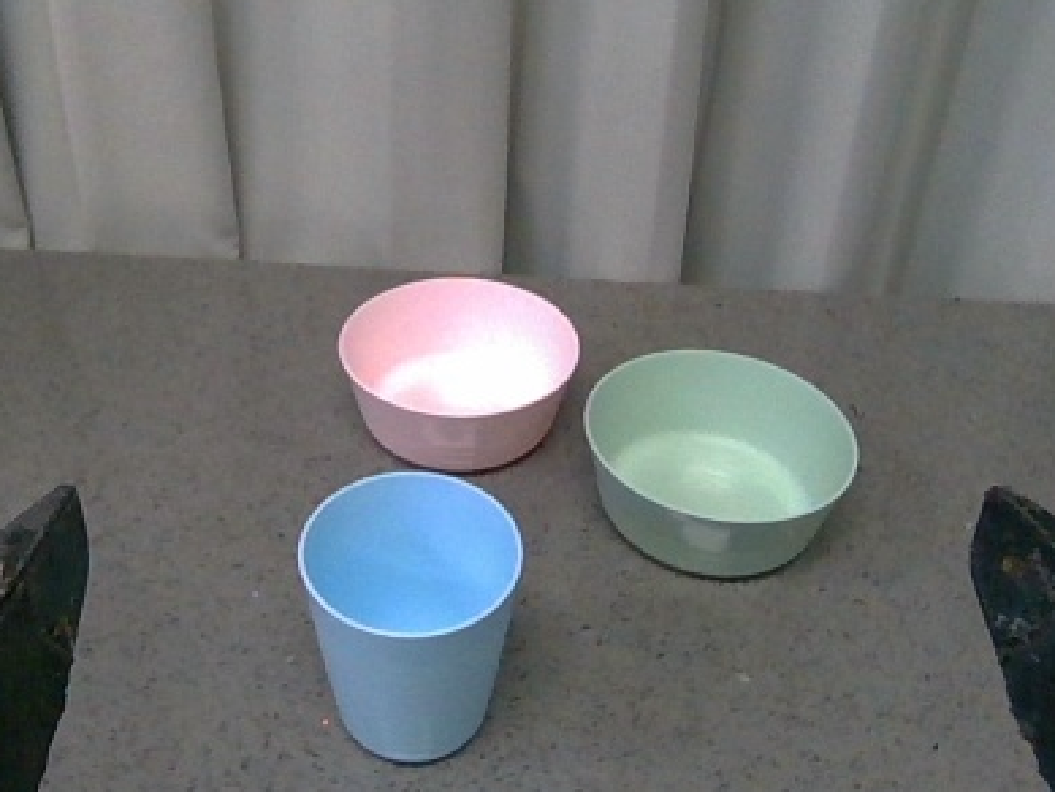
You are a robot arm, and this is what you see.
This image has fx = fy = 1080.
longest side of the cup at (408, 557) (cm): 10.0
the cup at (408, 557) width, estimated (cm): 6.3
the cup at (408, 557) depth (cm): 41.3
